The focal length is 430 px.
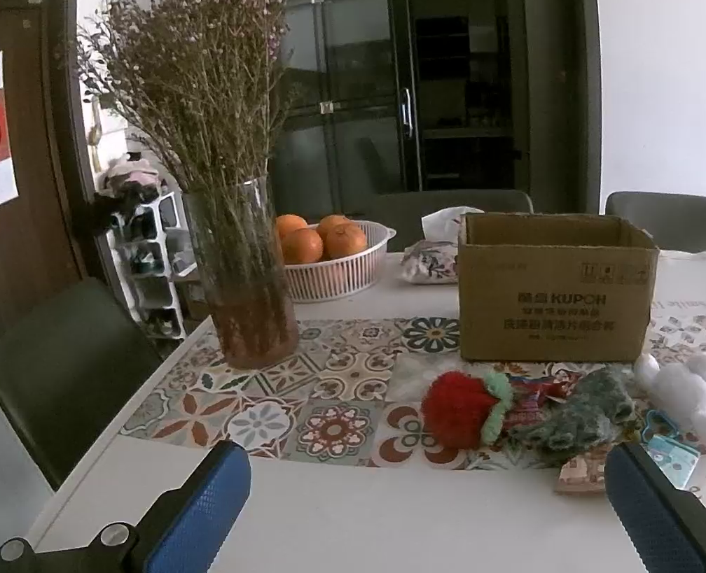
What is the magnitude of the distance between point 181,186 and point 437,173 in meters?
1.507

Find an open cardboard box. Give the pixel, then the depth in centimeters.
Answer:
[554,295], 44.0 centimeters

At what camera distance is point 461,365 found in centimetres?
51.0

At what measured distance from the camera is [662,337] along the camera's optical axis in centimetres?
48.0

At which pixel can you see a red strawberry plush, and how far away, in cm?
(461, 410), 37.2 cm

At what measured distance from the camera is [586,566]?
23.6cm

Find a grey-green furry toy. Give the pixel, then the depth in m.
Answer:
[580,418], 0.310 m

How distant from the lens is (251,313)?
0.553 meters

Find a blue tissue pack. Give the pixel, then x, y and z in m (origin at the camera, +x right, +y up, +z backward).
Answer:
(673, 455), at (0.274, -0.146, -0.275)

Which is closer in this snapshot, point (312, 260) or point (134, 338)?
point (312, 260)

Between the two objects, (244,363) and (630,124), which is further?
(630,124)

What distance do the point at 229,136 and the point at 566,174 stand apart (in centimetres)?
165.3

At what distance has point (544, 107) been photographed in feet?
5.244

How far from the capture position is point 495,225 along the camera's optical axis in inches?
22.38

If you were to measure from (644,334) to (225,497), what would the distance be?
50.0 centimetres

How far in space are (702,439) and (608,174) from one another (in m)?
1.442

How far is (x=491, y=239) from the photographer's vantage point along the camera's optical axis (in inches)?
22.73

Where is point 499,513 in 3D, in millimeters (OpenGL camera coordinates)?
(116, -188, -305)

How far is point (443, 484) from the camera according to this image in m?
0.347

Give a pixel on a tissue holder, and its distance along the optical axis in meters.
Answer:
(432, 260), 0.721 meters

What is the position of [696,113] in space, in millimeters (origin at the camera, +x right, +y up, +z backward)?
(1321, 746, -1211)

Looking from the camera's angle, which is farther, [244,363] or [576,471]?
[244,363]

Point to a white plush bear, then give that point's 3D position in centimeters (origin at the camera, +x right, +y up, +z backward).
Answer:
[691, 395], at (32.6, -10.3, -31.4)
